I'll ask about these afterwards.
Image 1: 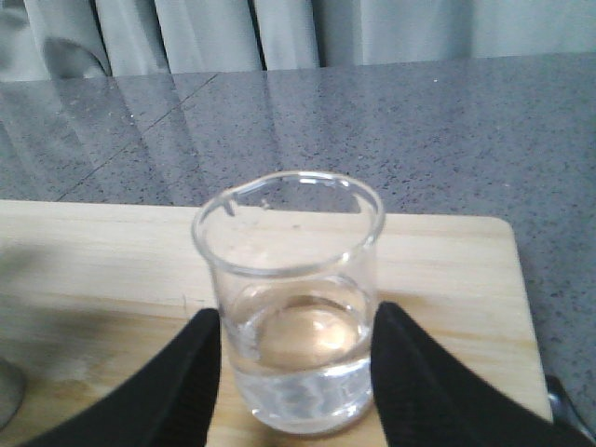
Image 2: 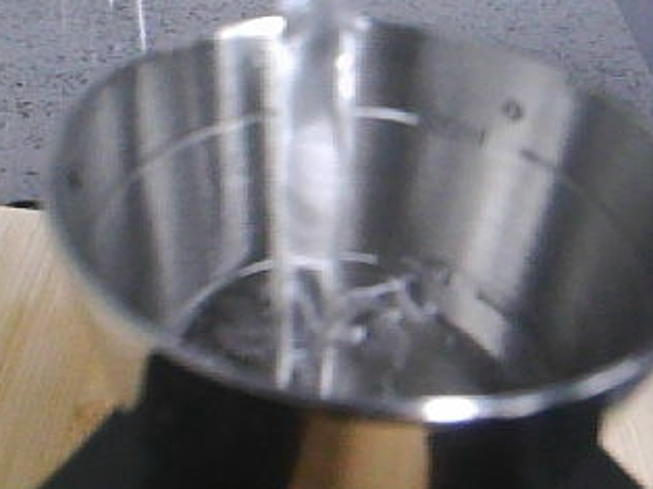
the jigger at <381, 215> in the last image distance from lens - 3.8 inches.
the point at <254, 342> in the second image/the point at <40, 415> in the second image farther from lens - The point at <40, 415> in the second image.
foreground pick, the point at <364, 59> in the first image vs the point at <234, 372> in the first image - The point at <234, 372> in the first image.
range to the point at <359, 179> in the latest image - 3.8 inches.
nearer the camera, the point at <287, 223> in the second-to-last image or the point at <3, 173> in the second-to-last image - The point at <287, 223> in the second-to-last image.
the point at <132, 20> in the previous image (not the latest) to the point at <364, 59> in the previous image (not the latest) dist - 10.6 inches.
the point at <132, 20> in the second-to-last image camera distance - 20.7 inches.
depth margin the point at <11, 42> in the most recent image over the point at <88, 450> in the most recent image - 11.8 inches.
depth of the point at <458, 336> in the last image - 3.7 inches.
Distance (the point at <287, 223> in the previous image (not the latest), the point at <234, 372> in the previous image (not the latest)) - 1.8 inches.
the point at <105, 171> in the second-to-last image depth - 13.4 inches.
